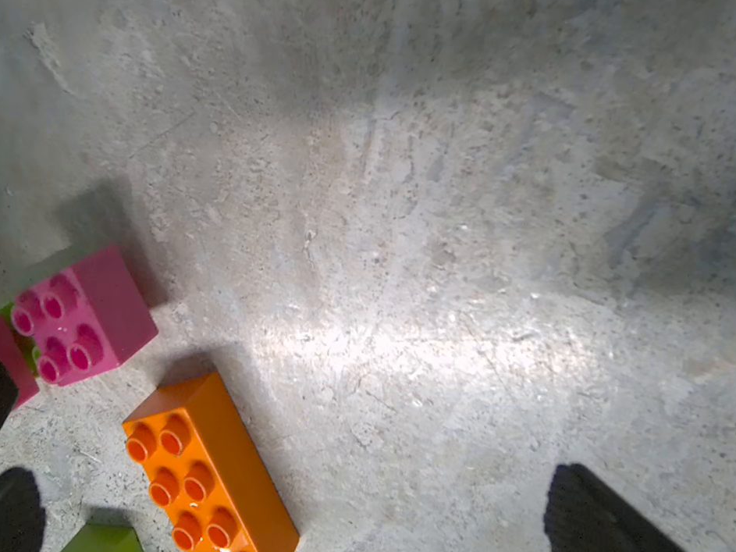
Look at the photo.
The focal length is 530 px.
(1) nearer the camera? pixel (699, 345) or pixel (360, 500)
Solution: pixel (699, 345)
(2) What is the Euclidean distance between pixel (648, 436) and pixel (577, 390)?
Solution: 0.018m
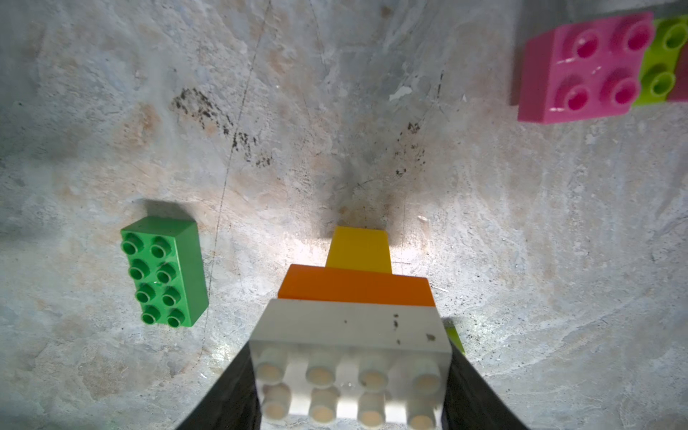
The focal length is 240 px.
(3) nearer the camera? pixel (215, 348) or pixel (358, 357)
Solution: pixel (358, 357)
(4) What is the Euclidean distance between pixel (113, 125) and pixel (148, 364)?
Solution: 0.180m
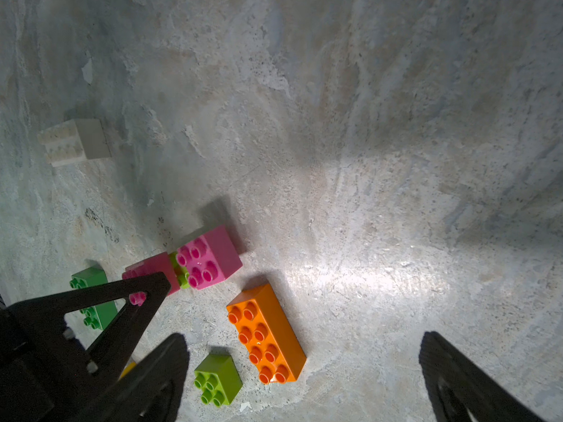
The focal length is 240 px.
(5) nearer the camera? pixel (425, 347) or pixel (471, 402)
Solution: pixel (471, 402)
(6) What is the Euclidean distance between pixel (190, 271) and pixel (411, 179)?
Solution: 0.153m
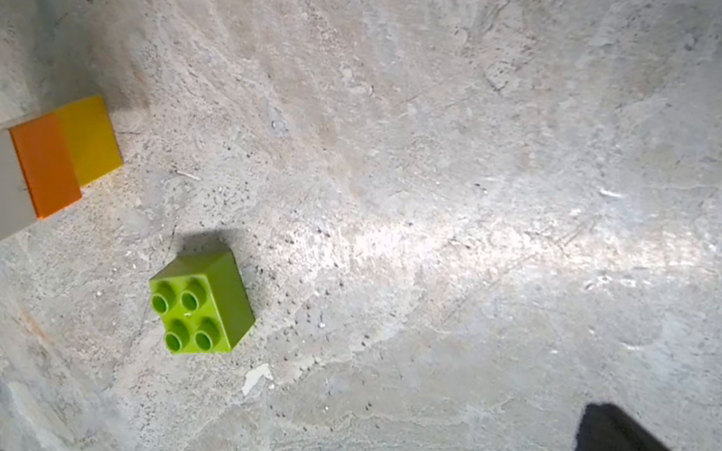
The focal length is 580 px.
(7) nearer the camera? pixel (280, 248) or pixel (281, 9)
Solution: pixel (281, 9)
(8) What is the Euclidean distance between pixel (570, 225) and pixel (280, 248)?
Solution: 0.103m
